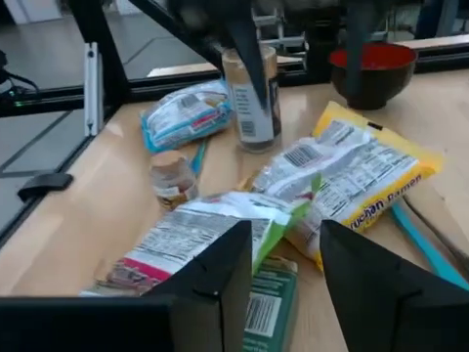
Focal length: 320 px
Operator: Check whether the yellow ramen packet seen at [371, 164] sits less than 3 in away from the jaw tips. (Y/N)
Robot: N.
